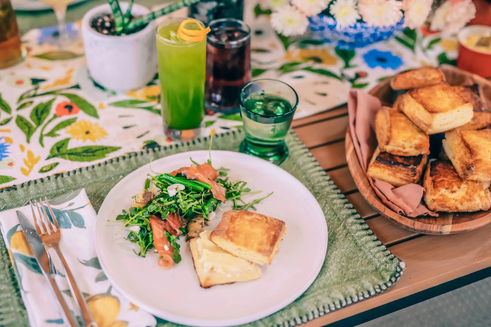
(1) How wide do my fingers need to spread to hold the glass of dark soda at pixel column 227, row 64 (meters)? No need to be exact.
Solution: 0.06m
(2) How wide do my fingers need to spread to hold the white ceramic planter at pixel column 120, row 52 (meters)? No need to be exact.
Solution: 0.11m
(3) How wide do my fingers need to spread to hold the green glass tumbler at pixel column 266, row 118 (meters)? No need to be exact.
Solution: 0.06m
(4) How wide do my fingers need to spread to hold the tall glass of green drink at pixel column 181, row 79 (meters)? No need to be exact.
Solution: 0.05m
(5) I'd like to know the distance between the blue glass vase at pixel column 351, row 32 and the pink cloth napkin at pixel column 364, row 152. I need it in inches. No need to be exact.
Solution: 8in
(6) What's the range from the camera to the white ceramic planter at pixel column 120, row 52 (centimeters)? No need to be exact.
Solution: 81cm
